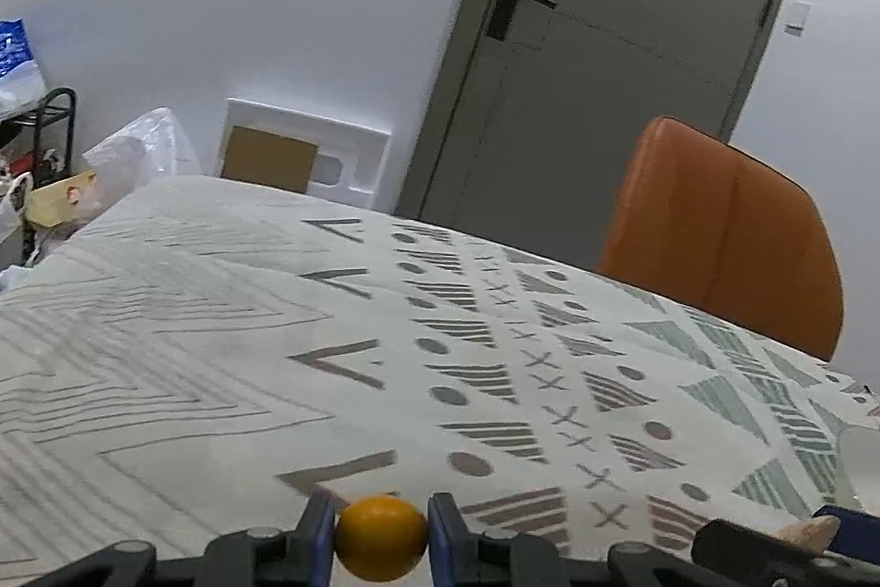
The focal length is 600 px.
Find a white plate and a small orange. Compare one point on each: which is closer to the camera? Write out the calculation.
White plate: pixel (878, 465), depth ≈ 31.2 cm
Small orange: pixel (379, 531), depth ≈ 12.9 cm
Depths: 12.9 < 31.2
Answer: small orange
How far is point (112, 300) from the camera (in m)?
0.27
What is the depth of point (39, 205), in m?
1.34
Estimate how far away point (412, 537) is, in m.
0.13
